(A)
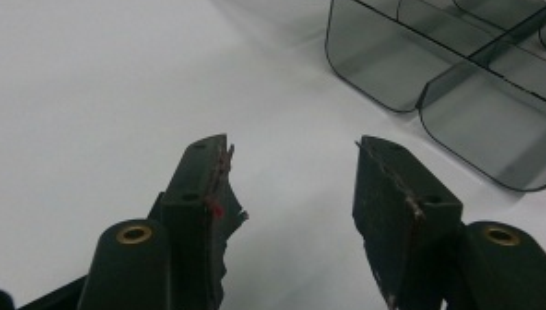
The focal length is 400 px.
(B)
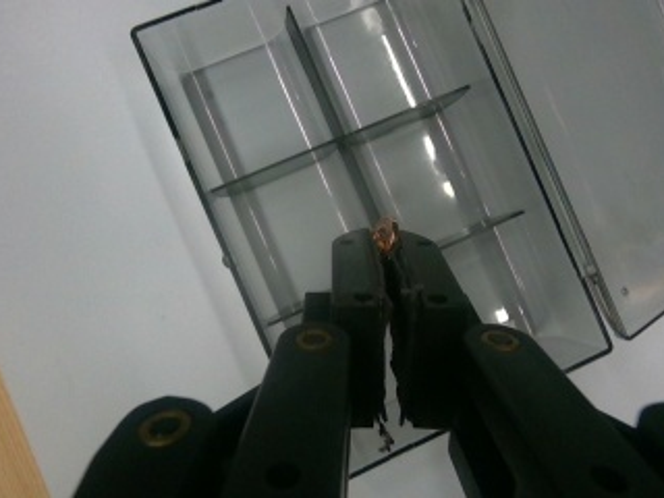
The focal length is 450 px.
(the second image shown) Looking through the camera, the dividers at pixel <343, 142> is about 0.193 m away.
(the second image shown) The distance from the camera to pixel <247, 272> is 0.205 m.
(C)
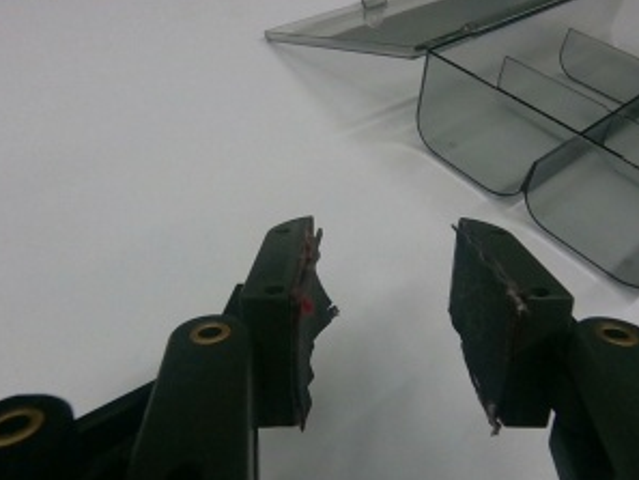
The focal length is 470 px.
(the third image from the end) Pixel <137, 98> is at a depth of 0.197 m.
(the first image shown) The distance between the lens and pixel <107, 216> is 0.151 m.
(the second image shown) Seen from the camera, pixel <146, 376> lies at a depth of 0.202 m.
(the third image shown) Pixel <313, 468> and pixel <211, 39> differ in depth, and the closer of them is pixel <313, 468>.
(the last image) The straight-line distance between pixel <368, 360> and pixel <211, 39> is 0.225 m.
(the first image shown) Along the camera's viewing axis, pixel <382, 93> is 0.198 m out.
